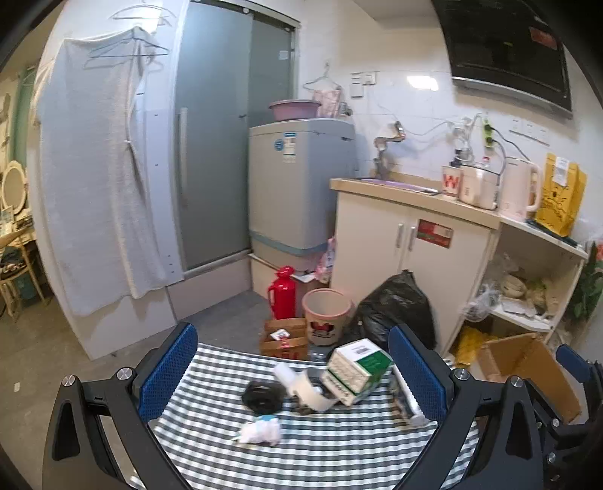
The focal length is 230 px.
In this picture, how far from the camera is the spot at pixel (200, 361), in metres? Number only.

0.415

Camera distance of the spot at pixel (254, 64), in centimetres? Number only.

106.4

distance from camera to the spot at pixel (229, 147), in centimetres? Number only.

116.6

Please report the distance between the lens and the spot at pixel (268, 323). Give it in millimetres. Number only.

946

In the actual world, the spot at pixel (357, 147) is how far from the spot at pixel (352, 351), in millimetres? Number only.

1277

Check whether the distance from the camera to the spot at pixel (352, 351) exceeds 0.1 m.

yes

